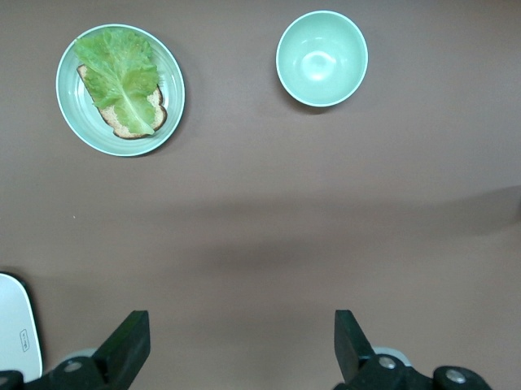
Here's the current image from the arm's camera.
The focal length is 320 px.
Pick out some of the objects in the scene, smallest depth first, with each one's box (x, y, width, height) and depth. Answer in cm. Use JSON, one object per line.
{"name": "green lettuce leaf", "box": [74, 28, 85, 106], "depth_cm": 47.2}
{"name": "bread slice", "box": [77, 65, 90, 75], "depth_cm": 49.8}
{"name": "light green plate", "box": [56, 24, 129, 132], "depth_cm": 50.0}
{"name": "light green bowl", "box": [276, 11, 92, 95], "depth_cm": 50.1}
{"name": "white plastic device", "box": [0, 272, 43, 111], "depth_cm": 53.8}

